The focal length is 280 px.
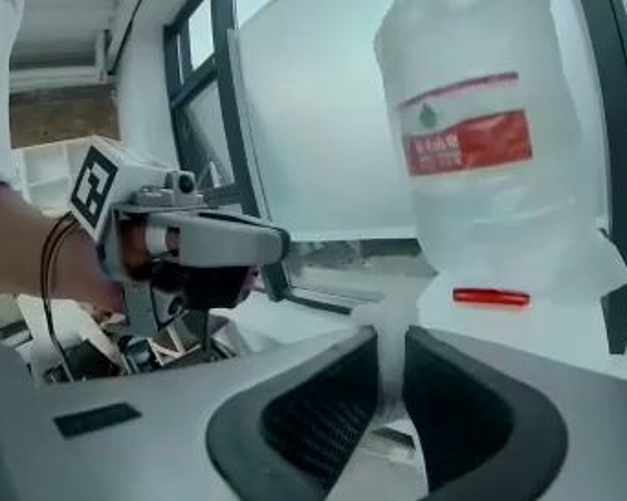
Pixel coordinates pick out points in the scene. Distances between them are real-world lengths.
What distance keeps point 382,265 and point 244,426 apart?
128.7cm

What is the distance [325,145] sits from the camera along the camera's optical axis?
46.72 inches

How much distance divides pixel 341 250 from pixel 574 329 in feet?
3.938

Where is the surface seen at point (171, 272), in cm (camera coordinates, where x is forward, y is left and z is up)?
(25.7, 12.9, -2.3)

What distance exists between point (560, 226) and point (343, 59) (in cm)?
105.2

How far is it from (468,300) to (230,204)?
5.879ft

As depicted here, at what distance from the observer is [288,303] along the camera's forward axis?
5.802 feet

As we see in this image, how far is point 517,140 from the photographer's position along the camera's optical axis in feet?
0.717

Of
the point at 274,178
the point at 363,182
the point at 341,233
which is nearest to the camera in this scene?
the point at 363,182

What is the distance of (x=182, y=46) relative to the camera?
6.315 ft

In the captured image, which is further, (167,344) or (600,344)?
(167,344)

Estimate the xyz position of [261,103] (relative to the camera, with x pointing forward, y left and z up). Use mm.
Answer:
(1401, 317, 776)

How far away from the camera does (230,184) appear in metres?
1.815

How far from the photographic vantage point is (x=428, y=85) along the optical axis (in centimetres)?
26.1

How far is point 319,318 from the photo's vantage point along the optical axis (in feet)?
4.939

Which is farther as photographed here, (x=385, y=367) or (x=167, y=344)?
(x=167, y=344)

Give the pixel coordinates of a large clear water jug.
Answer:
(483, 107)

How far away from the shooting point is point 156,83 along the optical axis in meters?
2.004
